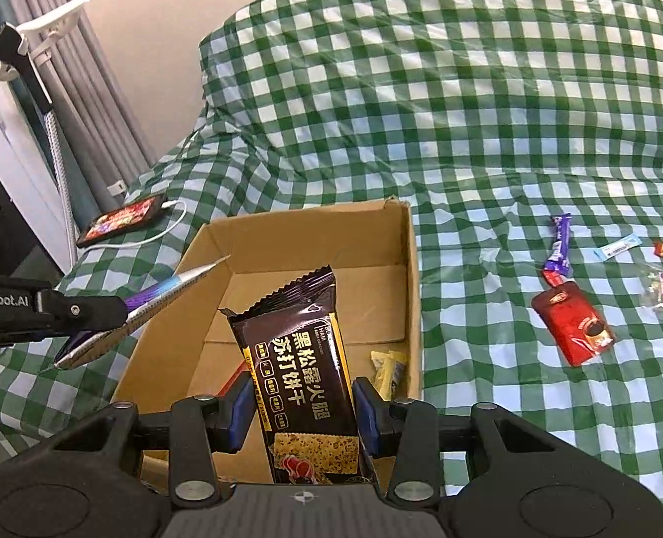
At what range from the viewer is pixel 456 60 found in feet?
1.838

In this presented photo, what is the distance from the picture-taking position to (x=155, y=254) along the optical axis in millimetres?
463

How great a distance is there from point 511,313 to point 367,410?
39.5 centimetres

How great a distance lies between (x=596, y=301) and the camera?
1.338 feet

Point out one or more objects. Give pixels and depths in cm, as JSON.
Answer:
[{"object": "black cracker packet", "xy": [304, 355], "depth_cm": 13.4}, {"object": "red pouch", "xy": [575, 323], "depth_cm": 39.0}]

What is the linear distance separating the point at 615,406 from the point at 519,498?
39.0cm

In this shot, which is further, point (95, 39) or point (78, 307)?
point (95, 39)

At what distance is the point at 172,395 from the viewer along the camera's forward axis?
0.392 meters

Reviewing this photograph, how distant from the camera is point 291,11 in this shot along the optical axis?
0.587 meters

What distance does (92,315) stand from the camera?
0.501ft

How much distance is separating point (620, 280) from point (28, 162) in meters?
1.395

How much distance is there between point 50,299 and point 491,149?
27.48 inches

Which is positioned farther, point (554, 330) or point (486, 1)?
point (486, 1)

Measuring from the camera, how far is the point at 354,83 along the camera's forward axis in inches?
24.87

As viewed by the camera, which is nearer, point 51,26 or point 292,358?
point 292,358

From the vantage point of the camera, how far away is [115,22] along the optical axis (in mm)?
752

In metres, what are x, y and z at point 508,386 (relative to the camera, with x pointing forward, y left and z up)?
(0.363, -0.196, -0.124)

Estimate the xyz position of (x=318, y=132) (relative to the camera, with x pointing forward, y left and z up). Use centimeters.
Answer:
(69.6, 2.3, 26.7)
